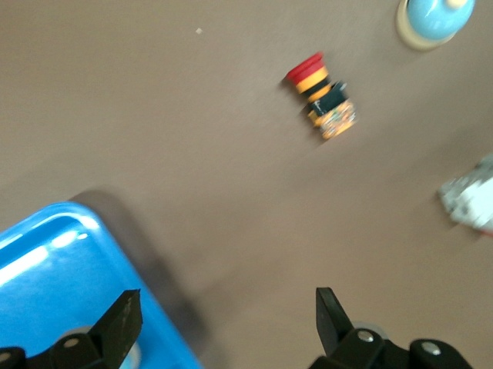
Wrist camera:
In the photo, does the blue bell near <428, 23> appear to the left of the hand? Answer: No.
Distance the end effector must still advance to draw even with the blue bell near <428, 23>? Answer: Around 14.2 cm to go.
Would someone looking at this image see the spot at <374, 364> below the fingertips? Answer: Yes.
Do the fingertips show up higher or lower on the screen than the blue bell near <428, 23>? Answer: The fingertips are lower in the shot.
